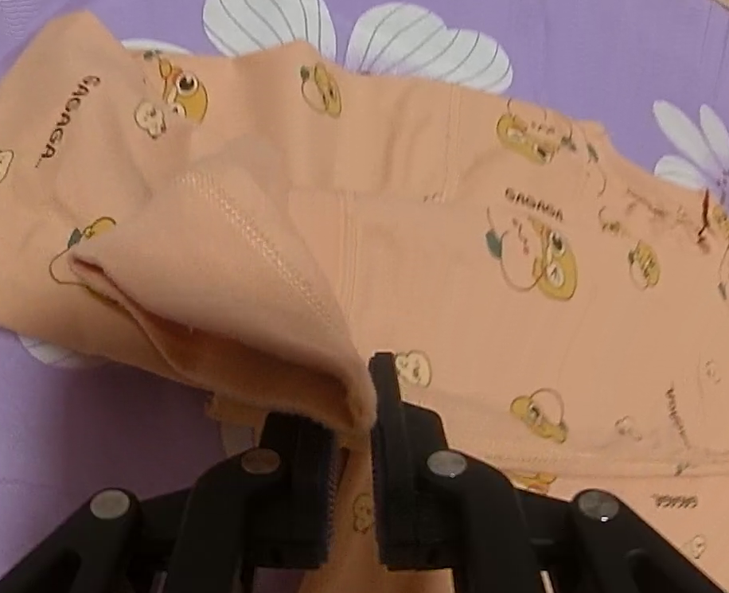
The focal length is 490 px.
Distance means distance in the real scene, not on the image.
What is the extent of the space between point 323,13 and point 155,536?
0.24 metres

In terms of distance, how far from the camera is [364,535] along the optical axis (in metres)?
0.13

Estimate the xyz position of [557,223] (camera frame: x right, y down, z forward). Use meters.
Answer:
(0.087, -0.032, 0.207)

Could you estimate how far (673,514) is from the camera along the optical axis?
169mm

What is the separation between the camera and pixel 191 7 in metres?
0.20

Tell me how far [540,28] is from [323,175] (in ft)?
0.77

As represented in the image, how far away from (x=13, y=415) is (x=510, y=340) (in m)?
0.17

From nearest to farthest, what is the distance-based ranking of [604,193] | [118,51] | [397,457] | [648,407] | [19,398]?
[397,457]
[19,398]
[118,51]
[648,407]
[604,193]

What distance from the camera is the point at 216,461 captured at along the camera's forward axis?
130 mm

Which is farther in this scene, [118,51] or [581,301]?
[581,301]

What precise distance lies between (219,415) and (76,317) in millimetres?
48

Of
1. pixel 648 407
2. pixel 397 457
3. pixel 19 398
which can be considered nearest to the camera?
pixel 397 457

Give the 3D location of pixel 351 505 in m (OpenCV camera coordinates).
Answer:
(-0.004, 0.059, 0.130)

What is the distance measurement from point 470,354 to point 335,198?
72 mm

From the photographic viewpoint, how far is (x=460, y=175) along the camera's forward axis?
0.20 meters

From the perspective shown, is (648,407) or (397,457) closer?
(397,457)

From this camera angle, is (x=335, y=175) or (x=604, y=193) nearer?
(x=335, y=175)

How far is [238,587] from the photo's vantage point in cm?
5.5

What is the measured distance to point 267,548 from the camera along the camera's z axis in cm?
6.9

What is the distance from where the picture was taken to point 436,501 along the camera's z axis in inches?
2.93

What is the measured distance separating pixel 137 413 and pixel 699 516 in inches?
9.31

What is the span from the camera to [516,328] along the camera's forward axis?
177 millimetres

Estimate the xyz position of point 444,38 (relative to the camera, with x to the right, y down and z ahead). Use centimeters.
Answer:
(4.6, -14.5, 24.8)
